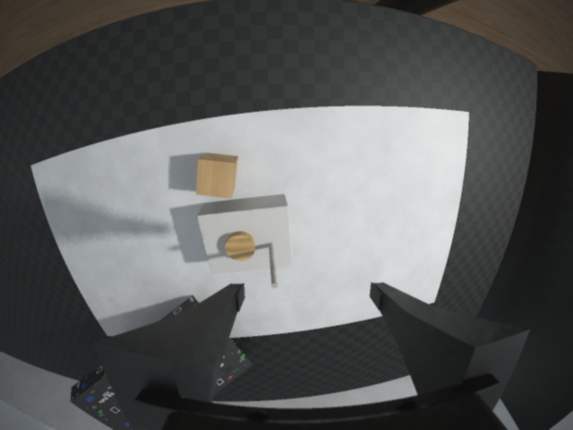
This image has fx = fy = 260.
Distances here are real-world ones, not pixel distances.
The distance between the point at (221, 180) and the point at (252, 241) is 6.1 cm.
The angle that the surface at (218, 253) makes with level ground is 0°.
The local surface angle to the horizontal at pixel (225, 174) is 0°.
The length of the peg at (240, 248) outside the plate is 0.8 cm.
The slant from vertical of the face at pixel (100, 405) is 58°.
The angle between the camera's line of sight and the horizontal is 65°.
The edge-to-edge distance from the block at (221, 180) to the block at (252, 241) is 1.2 cm.
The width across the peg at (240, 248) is 2.8 cm.
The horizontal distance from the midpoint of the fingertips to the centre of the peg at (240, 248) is 5.3 cm.
